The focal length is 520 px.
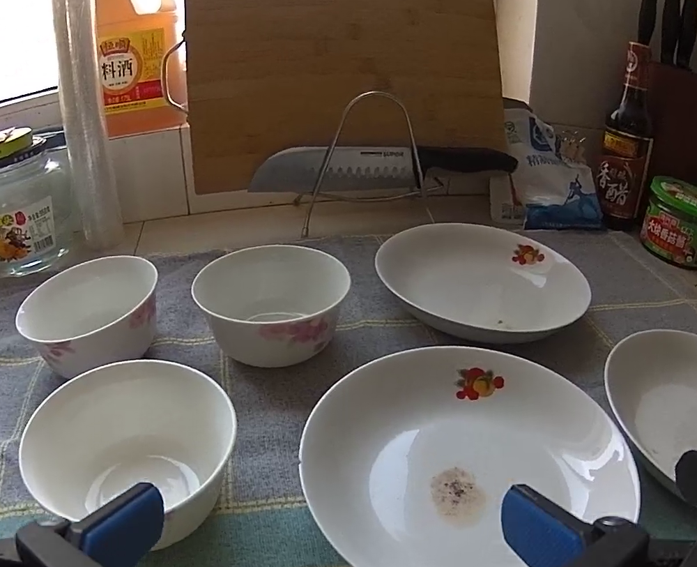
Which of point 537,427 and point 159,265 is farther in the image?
point 159,265

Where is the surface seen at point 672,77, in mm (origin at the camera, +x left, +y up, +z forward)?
(-403, 277, 525)

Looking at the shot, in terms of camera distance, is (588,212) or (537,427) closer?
(537,427)

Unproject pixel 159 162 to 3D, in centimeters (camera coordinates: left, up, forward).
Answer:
(21.2, 14.3, 55.8)

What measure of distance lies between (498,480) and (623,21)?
64.4 cm

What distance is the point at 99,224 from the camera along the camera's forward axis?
0.51 metres

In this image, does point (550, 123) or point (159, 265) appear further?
point (550, 123)

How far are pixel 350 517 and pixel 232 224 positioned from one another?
0.40 metres

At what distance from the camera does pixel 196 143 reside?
48.8 centimetres

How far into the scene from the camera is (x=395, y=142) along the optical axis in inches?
21.12

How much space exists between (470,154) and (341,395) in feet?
1.20

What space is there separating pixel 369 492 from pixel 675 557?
0.20 m

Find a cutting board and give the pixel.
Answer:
(343, 75)

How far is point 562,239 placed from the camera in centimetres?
55.7

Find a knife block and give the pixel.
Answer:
(682,107)

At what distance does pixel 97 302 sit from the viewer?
37.1 cm

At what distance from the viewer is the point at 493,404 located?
30.6 cm

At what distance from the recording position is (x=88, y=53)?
431 mm

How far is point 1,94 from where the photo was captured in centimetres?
58.2

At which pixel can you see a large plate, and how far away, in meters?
(469,469), 0.267 meters
